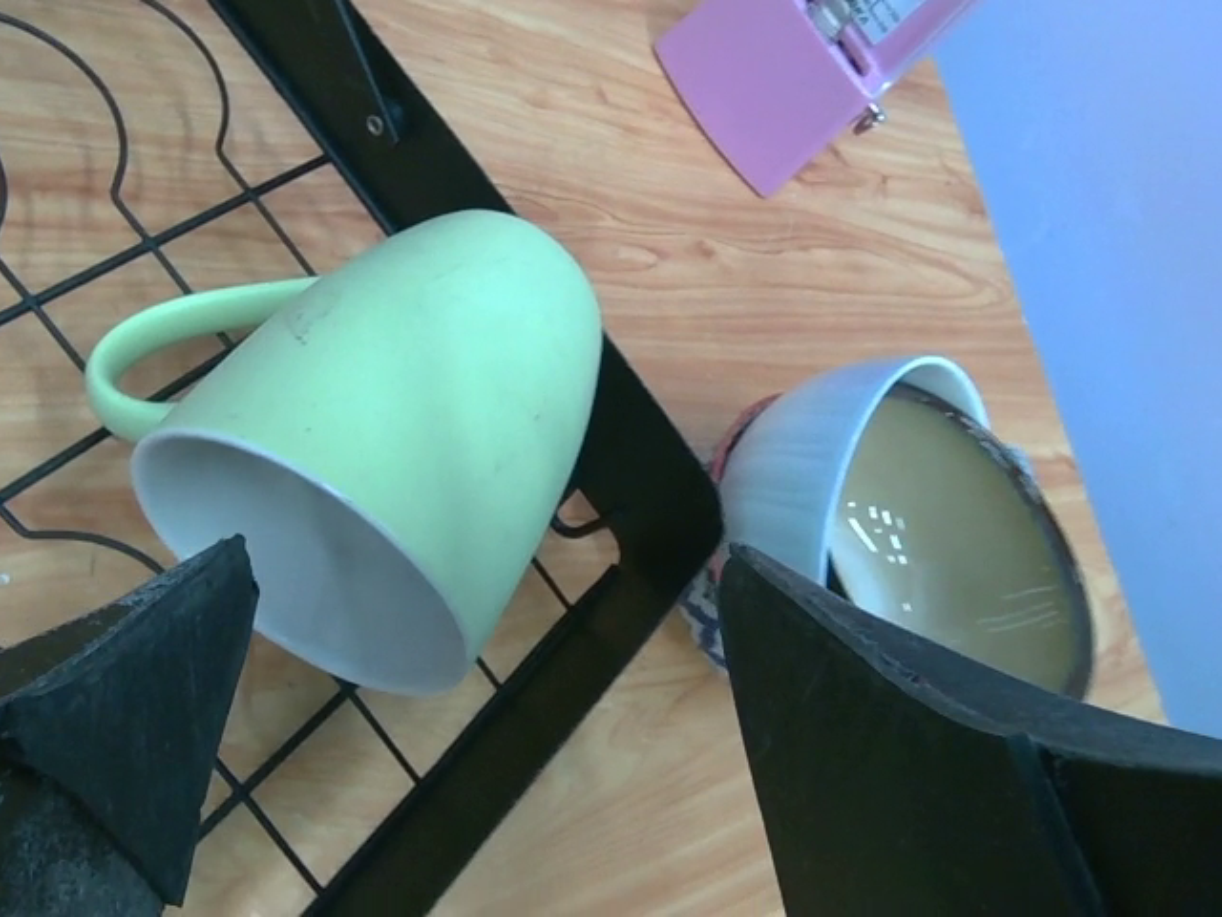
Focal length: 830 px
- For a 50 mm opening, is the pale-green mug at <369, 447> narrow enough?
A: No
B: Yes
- A
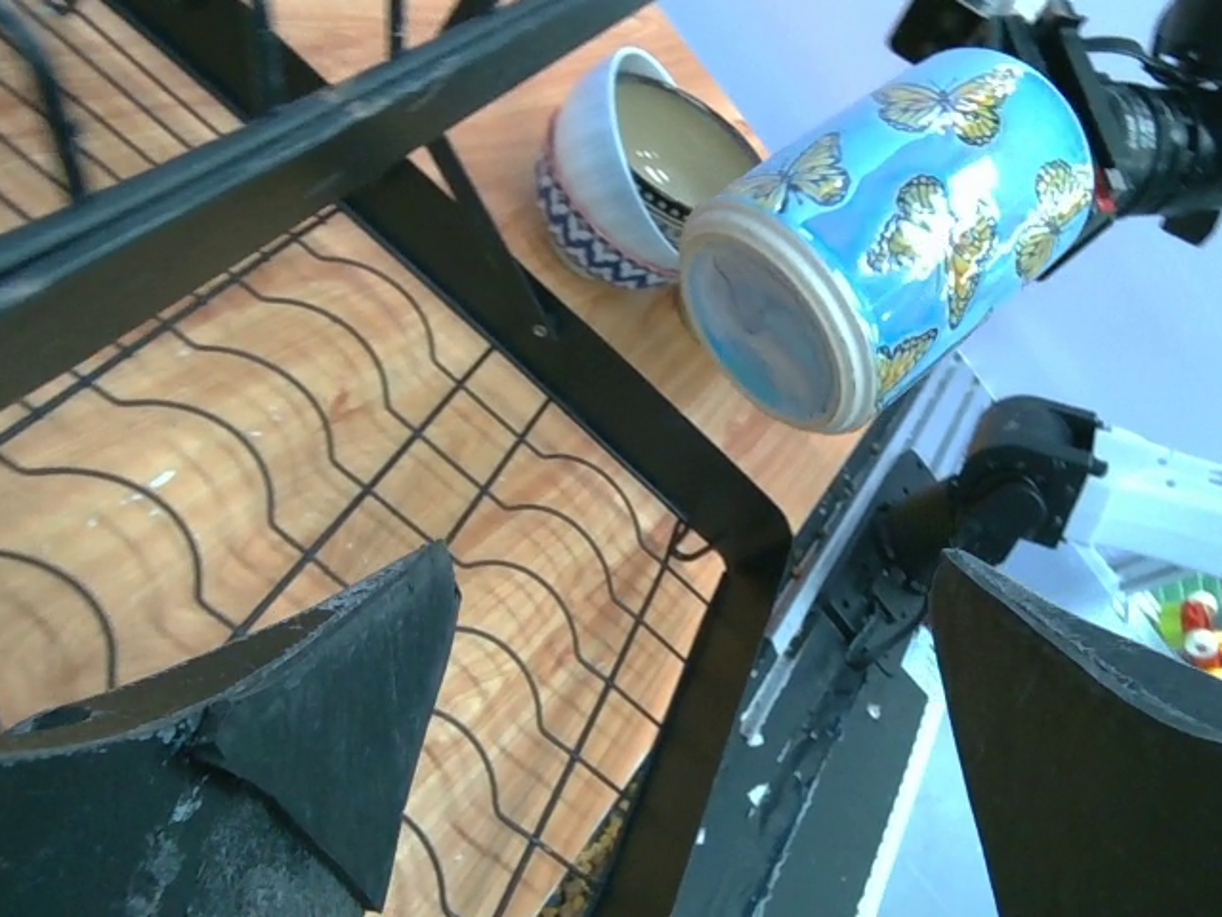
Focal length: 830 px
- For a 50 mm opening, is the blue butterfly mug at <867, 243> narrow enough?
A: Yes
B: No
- B
